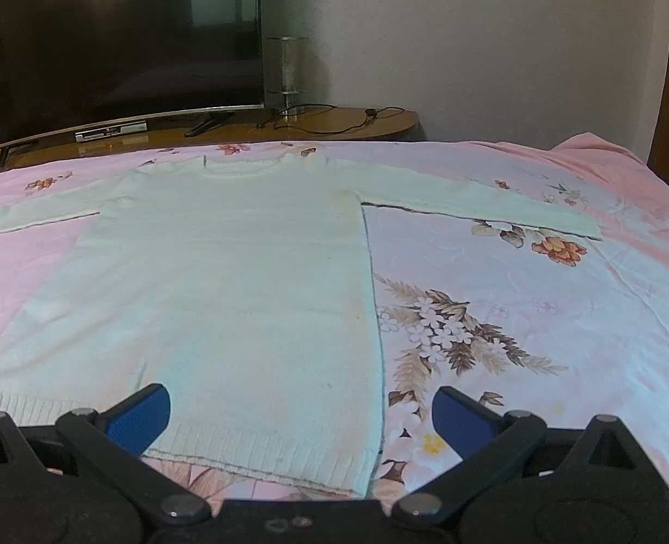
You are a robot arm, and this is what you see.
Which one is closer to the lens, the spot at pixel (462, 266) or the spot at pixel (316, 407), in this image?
The spot at pixel (316, 407)
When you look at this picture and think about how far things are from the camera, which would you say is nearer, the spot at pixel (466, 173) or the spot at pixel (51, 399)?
The spot at pixel (51, 399)
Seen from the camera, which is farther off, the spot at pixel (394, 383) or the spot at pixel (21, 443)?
The spot at pixel (394, 383)
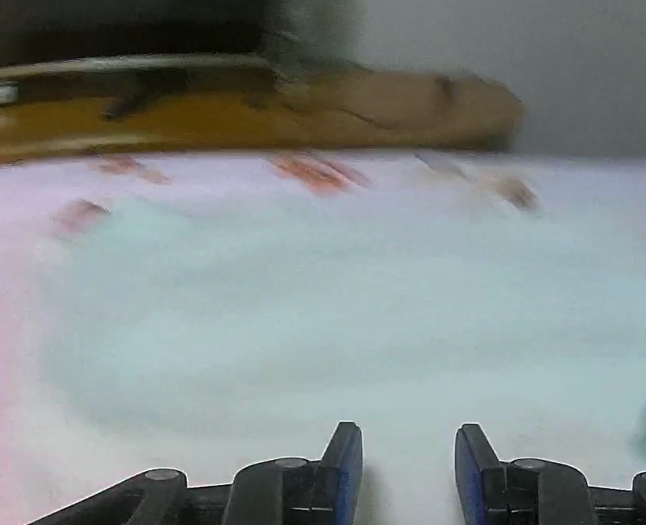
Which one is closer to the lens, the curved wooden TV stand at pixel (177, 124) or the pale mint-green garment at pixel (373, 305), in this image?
The pale mint-green garment
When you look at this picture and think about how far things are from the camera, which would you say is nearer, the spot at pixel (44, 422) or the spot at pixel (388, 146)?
The spot at pixel (44, 422)
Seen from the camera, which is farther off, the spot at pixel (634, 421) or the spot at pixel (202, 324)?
The spot at pixel (202, 324)
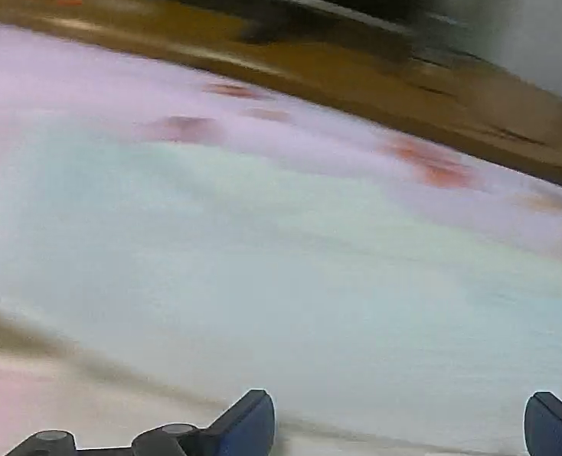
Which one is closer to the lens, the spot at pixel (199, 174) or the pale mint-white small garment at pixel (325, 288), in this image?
The pale mint-white small garment at pixel (325, 288)
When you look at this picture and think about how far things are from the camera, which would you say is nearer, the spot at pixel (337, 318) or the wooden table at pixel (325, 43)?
The spot at pixel (337, 318)
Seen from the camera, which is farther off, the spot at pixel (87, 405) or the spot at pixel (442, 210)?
The spot at pixel (442, 210)
